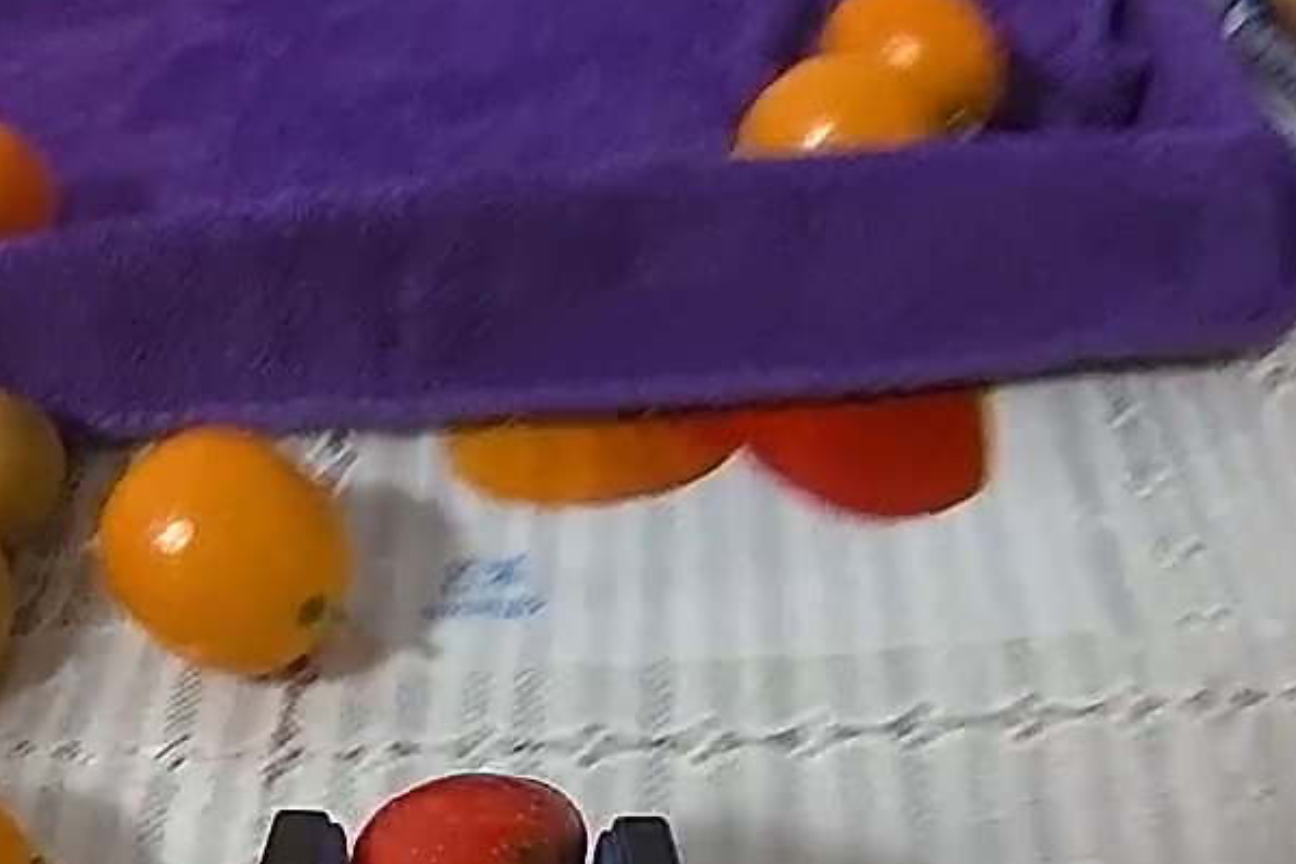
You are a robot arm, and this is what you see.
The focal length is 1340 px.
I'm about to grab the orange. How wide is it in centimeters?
3.5
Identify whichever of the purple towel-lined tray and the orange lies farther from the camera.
purple towel-lined tray
